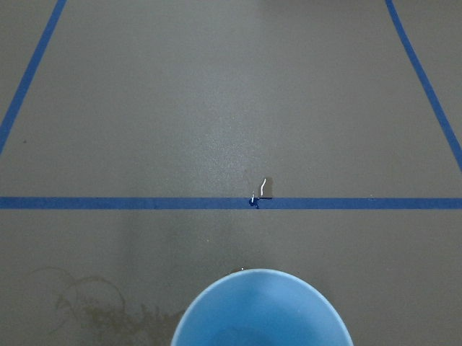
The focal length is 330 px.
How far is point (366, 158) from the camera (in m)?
0.291
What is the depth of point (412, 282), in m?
0.236
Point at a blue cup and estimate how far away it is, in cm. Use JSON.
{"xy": [254, 306], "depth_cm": 17.6}
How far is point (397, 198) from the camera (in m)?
0.272
